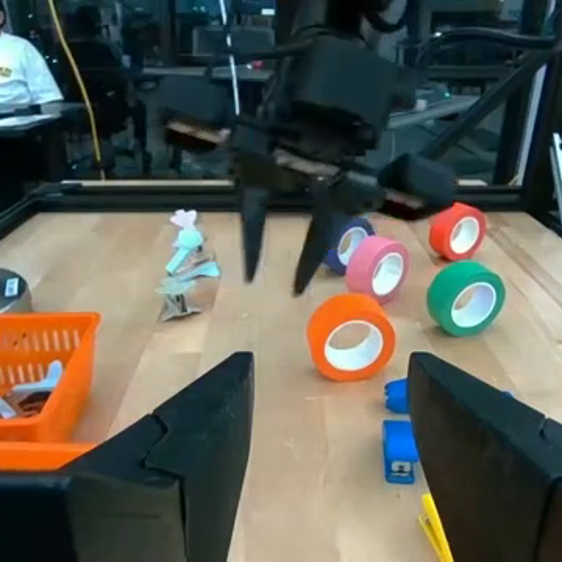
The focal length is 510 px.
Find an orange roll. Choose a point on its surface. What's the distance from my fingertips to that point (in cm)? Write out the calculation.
Where the fingertips would meet: at (329, 374), depth ≈ 11.0 cm
Orange roll: at (352, 309), depth ≈ 36.3 cm
Ahead = object depth - fingertip depth = 36.3 - 11.0 = 25.3 cm
Right of the fingertips ≈ 4.0 cm
Down from the fingertips ≈ -0.2 cm
Total distance = √(ahead² + right² + down²) = √(25.3² + 4.0² + (-0.2)²) = 25.6 cm
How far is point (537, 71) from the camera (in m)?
0.694
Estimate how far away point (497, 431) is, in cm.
6.9
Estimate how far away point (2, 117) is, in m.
1.772
